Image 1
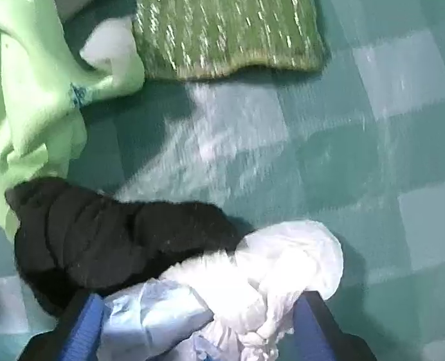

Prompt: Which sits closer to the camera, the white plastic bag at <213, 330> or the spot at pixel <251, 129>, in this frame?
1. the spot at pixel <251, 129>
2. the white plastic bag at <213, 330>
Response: 2

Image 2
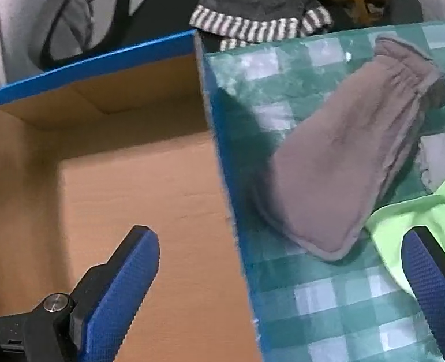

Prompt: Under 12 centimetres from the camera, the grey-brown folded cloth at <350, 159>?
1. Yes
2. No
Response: 2

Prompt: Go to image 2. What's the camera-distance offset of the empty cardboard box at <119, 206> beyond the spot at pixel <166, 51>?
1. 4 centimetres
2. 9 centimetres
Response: 2

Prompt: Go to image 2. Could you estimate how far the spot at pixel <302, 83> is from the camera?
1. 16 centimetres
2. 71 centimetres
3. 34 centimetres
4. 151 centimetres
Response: 3

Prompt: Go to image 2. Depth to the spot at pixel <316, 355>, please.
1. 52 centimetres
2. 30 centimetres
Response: 2

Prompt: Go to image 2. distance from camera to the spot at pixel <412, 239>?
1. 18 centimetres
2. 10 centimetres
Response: 2

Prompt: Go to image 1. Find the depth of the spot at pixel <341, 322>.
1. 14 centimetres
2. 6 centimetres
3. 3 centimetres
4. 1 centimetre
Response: 1

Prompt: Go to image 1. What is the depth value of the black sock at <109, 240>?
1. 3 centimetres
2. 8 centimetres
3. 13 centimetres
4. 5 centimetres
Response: 3

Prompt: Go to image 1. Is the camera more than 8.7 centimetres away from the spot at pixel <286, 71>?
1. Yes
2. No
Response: 1

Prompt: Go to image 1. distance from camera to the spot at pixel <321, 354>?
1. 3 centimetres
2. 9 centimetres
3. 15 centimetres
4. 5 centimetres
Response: 2

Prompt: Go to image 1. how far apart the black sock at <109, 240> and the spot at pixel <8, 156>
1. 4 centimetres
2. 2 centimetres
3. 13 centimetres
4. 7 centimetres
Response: 4

